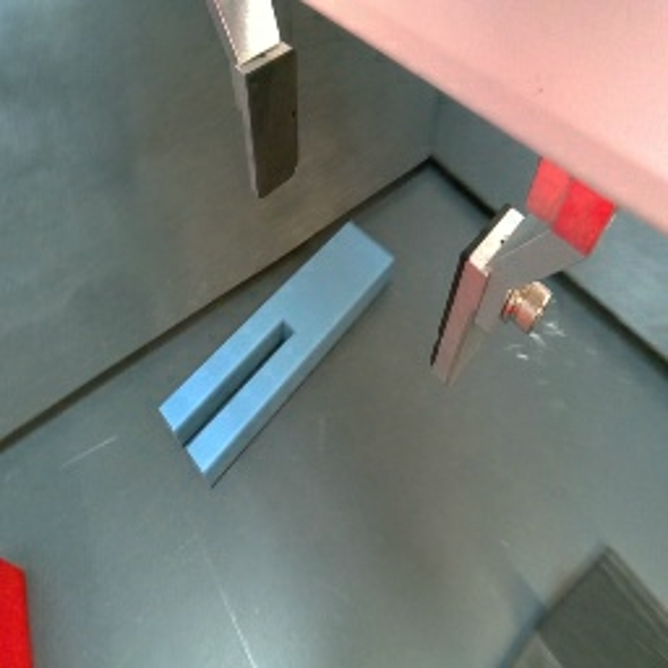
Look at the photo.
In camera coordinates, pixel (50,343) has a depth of 217 mm.
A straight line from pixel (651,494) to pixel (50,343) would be 320 mm long.
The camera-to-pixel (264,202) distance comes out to 264 mm.
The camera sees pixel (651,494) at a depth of 208 mm.
